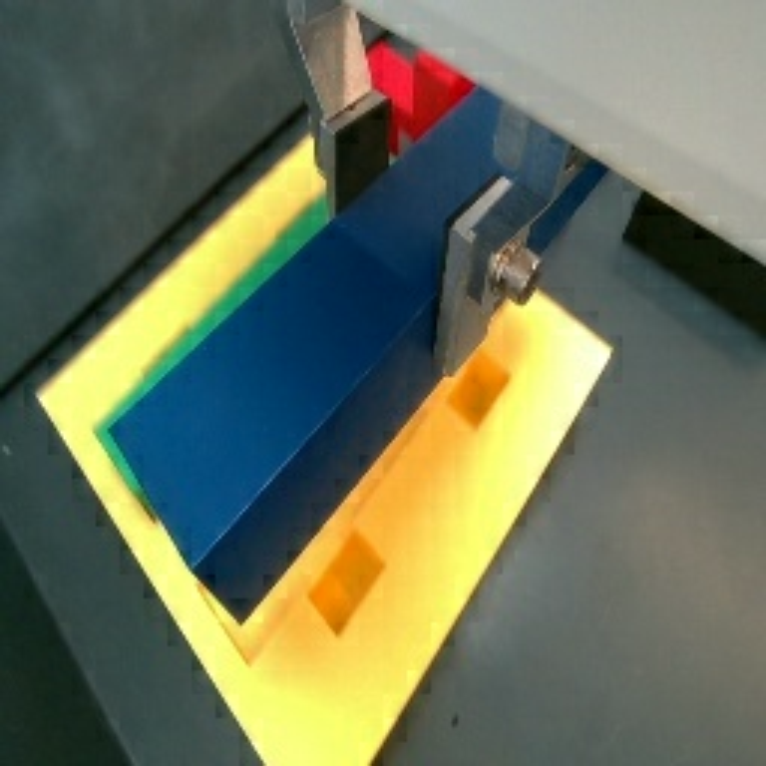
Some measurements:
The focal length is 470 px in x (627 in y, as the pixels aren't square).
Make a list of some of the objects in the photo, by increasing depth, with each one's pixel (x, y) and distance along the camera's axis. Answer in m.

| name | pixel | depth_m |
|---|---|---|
| yellow board | [321, 671] | 0.205 |
| red block | [423, 91] | 0.317 |

